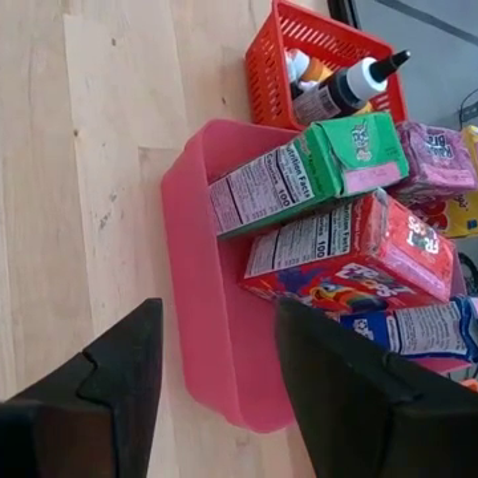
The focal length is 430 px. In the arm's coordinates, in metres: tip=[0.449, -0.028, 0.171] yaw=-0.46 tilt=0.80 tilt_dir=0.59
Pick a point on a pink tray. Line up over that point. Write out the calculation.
Pink tray: pixel (225, 318)
Spot straight below the gripper: (61, 351)
Gap right in the image ~ 0.073 m
Gap up in the image ~ 0.016 m
Image right, in the arm's axes = (cos(yaw), sin(yaw)) = (cos(-0.46), sin(-0.46)) = (0.896, -0.444)
Image up, in the arm's axes = (-sin(yaw), cos(yaw)) = (0.444, 0.896)
Move = gap right * image right + gap up * image up = 0.073 * (0.896, -0.444) + 0.016 * (0.444, 0.896) = (0.073, -0.018) m
New position = tip + move = (0.449, -0.028) + (0.073, -0.018) = (0.522, -0.046) m
Distance to move = sqrt(0.073**2 + (-0.018)**2) = 0.075 m
Lined up to begin with (within 0.02 m)? 0.075 >= 0.02, so no
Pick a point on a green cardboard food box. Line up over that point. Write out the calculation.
Green cardboard food box: pixel (343, 159)
Spot straight below the gripper: (61, 351)
Gap right in the image ~ 0.113 m
Gap up in the image ~ 0.095 m
Image right, in the arm's axes = (cos(yaw), sin(yaw)) = (cos(-0.46), sin(-0.46)) = (0.896, -0.444)
Image up, in the arm's axes = (-sin(yaw), cos(yaw)) = (0.444, 0.896)
Move = gap right * image right + gap up * image up = 0.113 * (0.896, -0.444) + 0.095 * (0.444, 0.896) = (0.143, 0.035) m
New position = tip + move = (0.449, -0.028) + (0.143, 0.035) = (0.592, 0.007) m
Distance to move = sqrt(0.143**2 + 0.035**2) = 0.147 m
Lined up to begin with (within 0.02 m)? 0.147 >= 0.02, so no
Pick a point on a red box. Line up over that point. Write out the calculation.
Red box: pixel (355, 259)
Spot straight below the gripper: (61, 351)
Gap right in the image ~ 0.133 m
Gap up in the image ~ 0.047 m
Image right, in the arm's axes = (cos(yaw), sin(yaw)) = (cos(-0.46), sin(-0.46)) = (0.896, -0.444)
Image up, in the arm's axes = (-sin(yaw), cos(yaw)) = (0.444, 0.896)
Move = gap right * image right + gap up * image up = 0.133 * (0.896, -0.444) + 0.047 * (0.444, 0.896) = (0.140, -0.017) m
New position = tip + move = (0.449, -0.028) + (0.140, -0.017) = (0.589, -0.045) m
Distance to move = sqrt(0.140**2 + (-0.017)**2) = 0.141 m
Lined up to begin with (within 0.02 m)? 0.141 >= 0.02, so no
